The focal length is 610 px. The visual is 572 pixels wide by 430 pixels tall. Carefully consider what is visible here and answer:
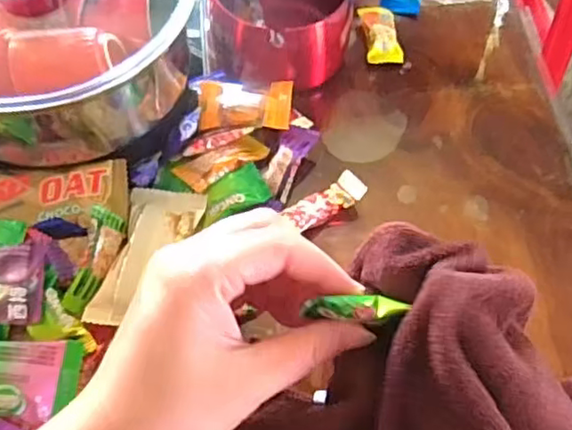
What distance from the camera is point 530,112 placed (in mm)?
398

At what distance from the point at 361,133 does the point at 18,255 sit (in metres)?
0.21

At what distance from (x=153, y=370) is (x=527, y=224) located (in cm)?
24.2

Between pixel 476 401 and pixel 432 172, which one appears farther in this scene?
pixel 432 172

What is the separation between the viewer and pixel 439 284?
0.22 m

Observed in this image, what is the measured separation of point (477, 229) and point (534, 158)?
0.07 metres

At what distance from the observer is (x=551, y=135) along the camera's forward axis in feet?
1.28

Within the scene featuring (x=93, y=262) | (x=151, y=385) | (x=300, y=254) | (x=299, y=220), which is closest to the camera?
(x=151, y=385)

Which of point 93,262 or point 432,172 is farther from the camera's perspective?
point 432,172

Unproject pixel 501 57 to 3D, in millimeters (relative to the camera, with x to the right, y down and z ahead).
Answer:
(148, -106, 426)

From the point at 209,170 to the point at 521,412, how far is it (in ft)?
0.70

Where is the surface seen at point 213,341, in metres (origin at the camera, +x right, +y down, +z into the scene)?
(-0.026, 0.045, 0.216)

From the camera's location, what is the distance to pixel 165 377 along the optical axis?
21.0 cm

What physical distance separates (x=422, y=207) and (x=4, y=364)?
0.23 meters

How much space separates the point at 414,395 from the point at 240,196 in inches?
6.48

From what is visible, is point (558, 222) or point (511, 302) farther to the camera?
point (558, 222)

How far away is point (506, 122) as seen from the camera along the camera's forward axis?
1.298ft

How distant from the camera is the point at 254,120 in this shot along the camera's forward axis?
372 mm

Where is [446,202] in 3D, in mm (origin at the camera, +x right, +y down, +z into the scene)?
(95, -7, 360)

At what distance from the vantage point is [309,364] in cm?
23.0

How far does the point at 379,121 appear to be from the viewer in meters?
0.40

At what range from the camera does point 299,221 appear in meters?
0.34

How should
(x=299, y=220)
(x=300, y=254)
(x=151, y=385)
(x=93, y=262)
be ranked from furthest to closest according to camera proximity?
(x=299, y=220)
(x=93, y=262)
(x=300, y=254)
(x=151, y=385)
